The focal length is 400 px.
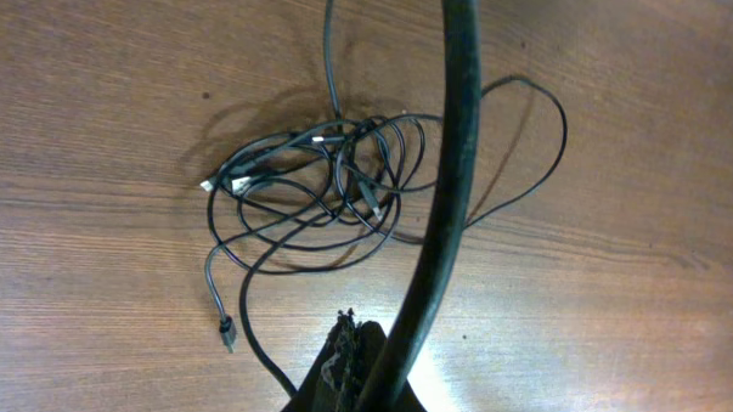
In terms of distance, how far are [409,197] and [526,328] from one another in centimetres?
21.1

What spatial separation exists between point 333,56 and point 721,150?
52.5 centimetres

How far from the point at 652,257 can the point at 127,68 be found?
0.578 meters

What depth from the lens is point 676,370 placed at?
55.2 cm

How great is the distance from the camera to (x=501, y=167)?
1.214 feet

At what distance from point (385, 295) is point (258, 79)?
8.06 inches

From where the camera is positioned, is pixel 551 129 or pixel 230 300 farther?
pixel 551 129

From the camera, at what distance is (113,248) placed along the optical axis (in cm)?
26.0

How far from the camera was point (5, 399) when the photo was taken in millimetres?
252

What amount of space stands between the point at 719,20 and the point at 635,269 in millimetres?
305

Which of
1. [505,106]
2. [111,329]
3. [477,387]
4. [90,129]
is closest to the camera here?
[90,129]

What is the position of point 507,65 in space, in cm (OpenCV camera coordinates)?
(12.7, -12.7, 35.2)

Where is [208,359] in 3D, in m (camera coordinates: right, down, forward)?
(-0.119, 0.116, 0.297)

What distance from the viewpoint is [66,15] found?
8.98 inches

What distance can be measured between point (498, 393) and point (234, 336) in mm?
292

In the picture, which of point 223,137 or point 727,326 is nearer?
point 223,137

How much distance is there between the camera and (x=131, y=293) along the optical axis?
0.883 feet

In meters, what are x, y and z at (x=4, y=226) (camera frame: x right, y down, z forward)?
(-0.218, 0.012, 0.235)

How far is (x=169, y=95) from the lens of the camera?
10.08 inches

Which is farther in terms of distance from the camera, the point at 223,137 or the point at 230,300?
the point at 230,300

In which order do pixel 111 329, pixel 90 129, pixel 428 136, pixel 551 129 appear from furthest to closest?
pixel 551 129, pixel 428 136, pixel 111 329, pixel 90 129

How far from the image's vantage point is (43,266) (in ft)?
0.809

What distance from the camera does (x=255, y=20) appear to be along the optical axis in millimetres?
267
